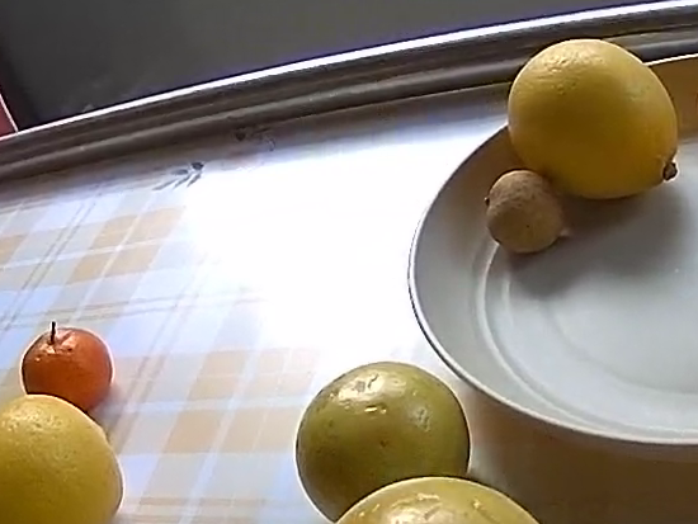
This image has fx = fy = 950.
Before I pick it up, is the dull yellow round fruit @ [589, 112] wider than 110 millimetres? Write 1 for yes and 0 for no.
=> 0
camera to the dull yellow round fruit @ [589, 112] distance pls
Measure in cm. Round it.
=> It's about 31 centimetres away.
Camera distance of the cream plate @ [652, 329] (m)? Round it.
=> Close to 0.28 metres.
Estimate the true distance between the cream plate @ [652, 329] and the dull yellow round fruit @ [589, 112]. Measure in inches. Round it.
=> ~3 inches
